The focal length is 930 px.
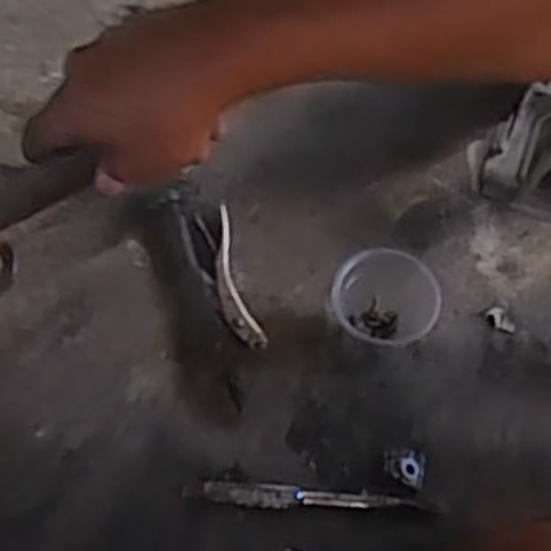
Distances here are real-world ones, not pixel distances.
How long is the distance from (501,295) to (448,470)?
0.169 m

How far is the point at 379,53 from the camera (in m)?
0.439

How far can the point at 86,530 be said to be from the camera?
26.80 inches

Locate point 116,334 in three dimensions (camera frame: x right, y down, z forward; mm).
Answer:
(-133, 51, 776)

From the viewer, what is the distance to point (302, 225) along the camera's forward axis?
82.8 cm

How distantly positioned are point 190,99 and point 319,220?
36.6 centimetres

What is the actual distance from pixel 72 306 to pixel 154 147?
1.082 ft

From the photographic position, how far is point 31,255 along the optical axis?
2.711ft

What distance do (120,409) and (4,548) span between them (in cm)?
14.1

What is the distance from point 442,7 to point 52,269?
498 millimetres

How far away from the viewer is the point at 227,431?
0.721m

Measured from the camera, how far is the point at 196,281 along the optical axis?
0.790 metres

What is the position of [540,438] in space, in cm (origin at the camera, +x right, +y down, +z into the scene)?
(21.4, 13.1, 73.6)

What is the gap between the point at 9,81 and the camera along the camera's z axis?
3.055ft

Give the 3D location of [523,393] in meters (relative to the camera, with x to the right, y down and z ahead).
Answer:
(0.204, 0.097, 0.754)

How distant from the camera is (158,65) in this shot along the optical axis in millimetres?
479

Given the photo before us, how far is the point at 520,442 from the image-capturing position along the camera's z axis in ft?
2.407
